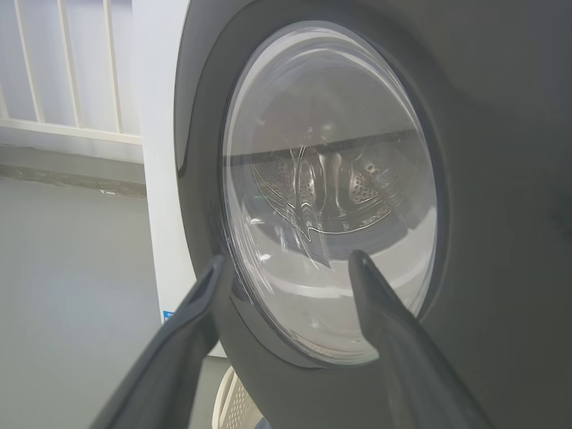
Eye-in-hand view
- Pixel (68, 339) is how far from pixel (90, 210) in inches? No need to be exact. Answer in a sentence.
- They're about 25 in apart.
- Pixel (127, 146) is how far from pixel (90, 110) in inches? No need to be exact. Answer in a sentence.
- They're about 7 in apart.
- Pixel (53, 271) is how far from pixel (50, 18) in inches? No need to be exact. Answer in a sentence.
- They're about 34 in apart.
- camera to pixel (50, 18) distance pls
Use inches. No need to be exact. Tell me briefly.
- Estimated at 38 in.
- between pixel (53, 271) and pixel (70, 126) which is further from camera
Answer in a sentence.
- Pixel (70, 126) is the farther one.
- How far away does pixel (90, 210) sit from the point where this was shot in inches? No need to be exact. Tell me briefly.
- Somewhere near 45 in.
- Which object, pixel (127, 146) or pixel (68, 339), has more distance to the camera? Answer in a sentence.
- Pixel (127, 146) sits farther back.
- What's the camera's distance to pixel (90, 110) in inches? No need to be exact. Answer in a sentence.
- The camera is 44 in from pixel (90, 110).
